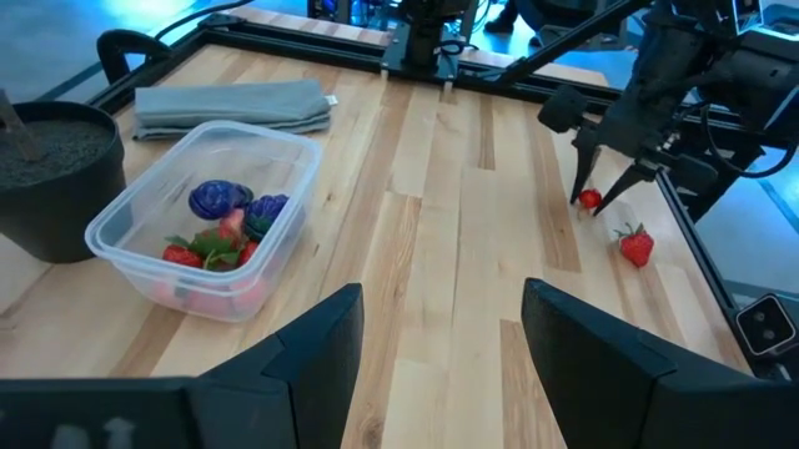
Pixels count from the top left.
- how far away is the red strawberry at pixel 589,197 from the camera in this shot
- Around 19.0 inches
- The purple toy eggplant at pixel 262,212 — how far ahead of the fingertips along the approach axis?
- Around 9.6 inches
- Left or right of the gripper: the black pot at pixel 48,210?
- Left
- How far left/right must the TCP travel to sit in line with the purple toy eggplant at pixel 262,212?
- 5.3 inches to the left
- Lateral offset direction of the red strawberry at pixel 589,197 relative to the TCP: left or right?
- Right
